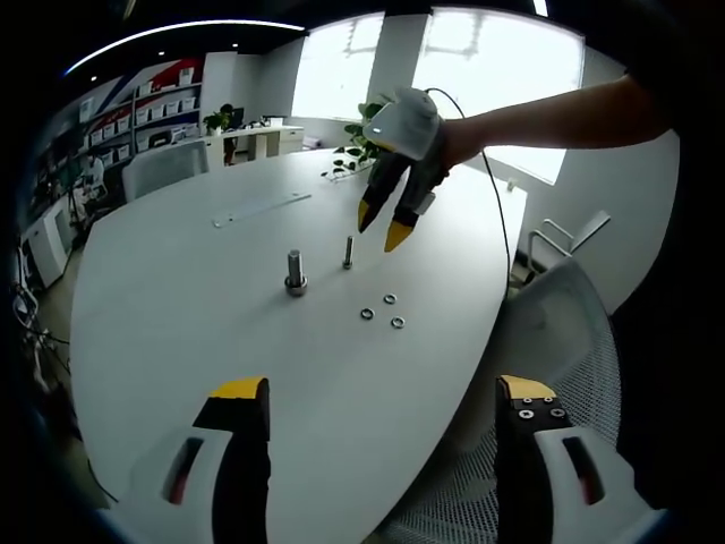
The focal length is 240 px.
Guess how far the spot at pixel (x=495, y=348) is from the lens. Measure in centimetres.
33.0 cm or so.
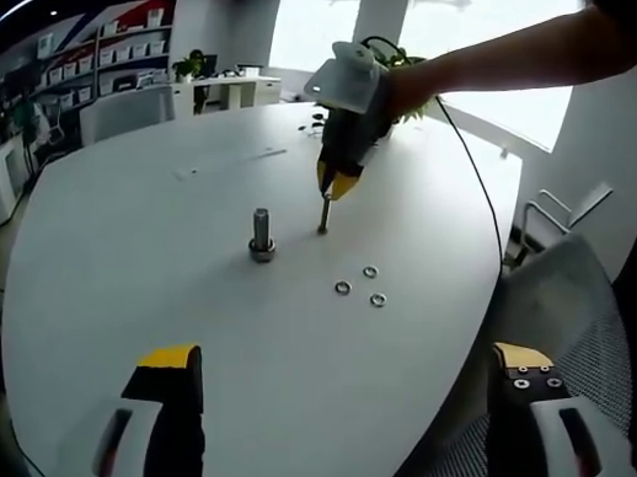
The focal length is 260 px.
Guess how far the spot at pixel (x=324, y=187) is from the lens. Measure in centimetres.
35.7 cm or so.
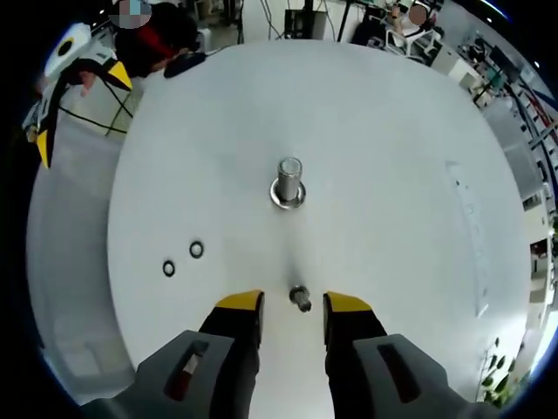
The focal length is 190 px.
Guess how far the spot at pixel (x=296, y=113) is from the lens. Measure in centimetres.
24.2 cm or so.
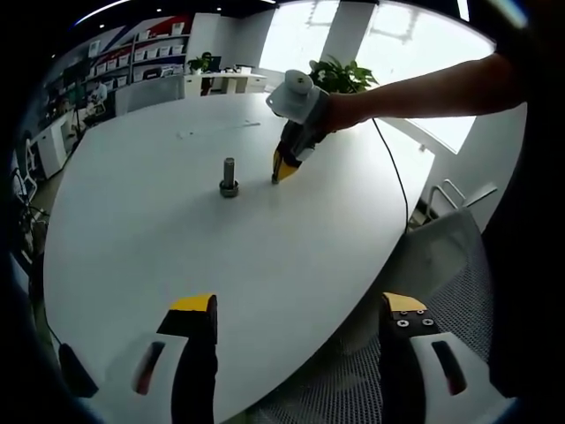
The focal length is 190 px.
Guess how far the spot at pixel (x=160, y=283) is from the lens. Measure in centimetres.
17.9 cm or so.
